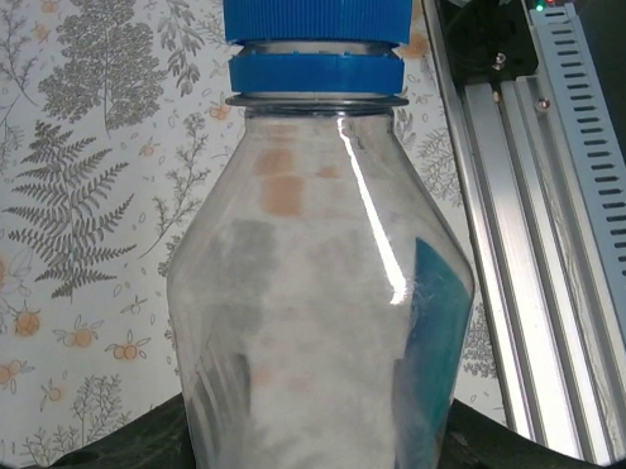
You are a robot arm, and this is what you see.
(1) Depth reading at the blue cap at (314, 24)? (Unit: centimetres)
Solution: 6.8 centimeters
